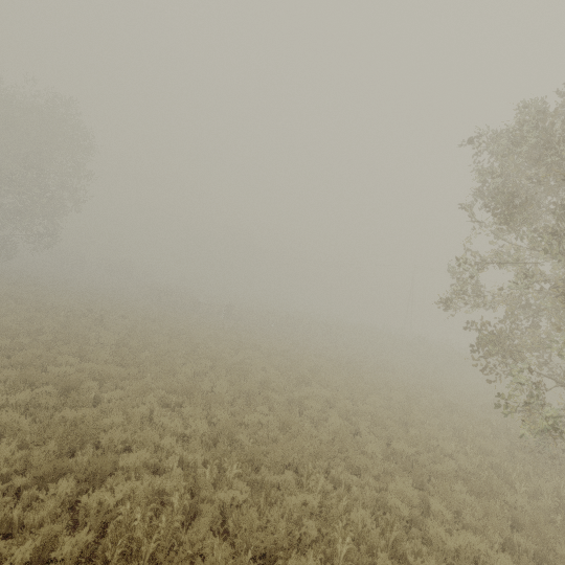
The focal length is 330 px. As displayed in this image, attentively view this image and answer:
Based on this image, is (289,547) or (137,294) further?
(137,294)

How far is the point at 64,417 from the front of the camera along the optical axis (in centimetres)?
821

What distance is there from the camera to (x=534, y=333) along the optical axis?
11417 millimetres

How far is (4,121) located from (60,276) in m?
20.9

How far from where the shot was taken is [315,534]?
5.91 metres

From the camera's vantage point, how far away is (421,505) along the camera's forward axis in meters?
8.11

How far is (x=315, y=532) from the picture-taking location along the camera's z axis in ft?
19.5

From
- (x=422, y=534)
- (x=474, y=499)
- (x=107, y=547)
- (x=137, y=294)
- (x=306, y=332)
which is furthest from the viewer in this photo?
(x=137, y=294)

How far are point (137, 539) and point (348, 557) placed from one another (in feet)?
11.0

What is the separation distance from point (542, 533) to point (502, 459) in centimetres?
312

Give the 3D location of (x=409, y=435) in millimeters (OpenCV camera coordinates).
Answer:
(3946, 4718, 10406)

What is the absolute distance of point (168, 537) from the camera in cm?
545

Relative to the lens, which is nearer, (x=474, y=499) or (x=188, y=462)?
(x=188, y=462)

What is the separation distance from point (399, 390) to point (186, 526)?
13.0m

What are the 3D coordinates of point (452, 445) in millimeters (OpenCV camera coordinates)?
(5522, 5252, 10858)

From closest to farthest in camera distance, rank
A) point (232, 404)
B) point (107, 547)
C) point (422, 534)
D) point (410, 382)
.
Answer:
point (107, 547), point (422, 534), point (232, 404), point (410, 382)

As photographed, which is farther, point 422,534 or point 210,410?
point 210,410

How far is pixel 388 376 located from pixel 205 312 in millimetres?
21550

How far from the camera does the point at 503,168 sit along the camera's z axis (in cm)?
950

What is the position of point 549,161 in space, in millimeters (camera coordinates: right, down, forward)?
(6559, -2952, 7743)

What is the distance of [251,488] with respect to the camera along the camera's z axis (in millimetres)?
7612

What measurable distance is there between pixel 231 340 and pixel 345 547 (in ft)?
55.5

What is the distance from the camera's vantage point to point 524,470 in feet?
32.8
